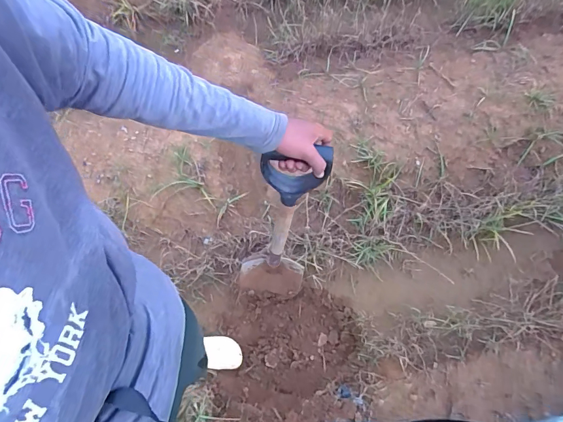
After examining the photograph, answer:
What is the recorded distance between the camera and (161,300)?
0.524 m

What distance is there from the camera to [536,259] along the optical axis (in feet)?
4.923

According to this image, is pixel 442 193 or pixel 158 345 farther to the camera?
pixel 442 193

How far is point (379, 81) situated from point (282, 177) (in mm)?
1197

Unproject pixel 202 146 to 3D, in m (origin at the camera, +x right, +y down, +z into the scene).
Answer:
(-0.306, -0.253, 1.440)

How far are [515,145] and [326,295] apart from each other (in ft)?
3.321

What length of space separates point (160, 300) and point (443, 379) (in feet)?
3.677

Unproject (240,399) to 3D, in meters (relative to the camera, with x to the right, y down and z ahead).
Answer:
(-0.137, 0.641, 1.260)

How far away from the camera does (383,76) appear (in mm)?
1683

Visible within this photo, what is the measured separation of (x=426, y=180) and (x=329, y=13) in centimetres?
96.1

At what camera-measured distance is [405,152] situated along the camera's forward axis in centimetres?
148.5

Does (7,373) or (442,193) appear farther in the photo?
(442,193)

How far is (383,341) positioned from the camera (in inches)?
53.27

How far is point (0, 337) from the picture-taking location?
0.238m

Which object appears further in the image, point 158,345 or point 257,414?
point 257,414

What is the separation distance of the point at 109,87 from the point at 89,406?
0.344 metres

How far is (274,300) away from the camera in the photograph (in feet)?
4.665

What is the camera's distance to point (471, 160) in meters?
1.549

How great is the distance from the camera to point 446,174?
1.506m

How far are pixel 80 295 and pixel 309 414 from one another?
104.4 cm

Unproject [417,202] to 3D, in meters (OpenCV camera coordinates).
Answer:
(0.538, -0.032, 1.453)

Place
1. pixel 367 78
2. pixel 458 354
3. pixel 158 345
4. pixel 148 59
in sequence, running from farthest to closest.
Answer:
pixel 367 78
pixel 458 354
pixel 158 345
pixel 148 59

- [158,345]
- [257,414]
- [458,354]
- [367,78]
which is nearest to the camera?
[158,345]
